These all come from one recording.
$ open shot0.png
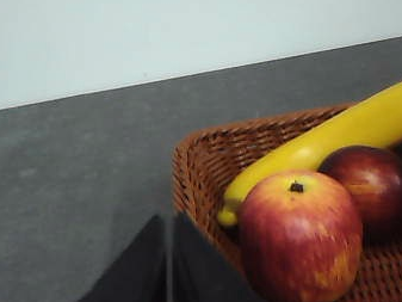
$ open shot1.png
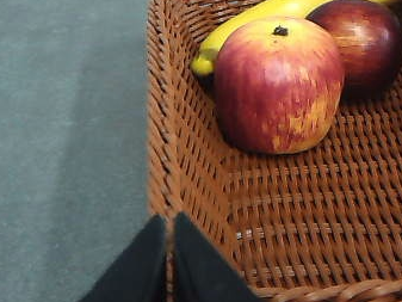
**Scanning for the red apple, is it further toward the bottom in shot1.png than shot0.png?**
no

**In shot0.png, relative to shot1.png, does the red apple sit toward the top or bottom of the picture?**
bottom

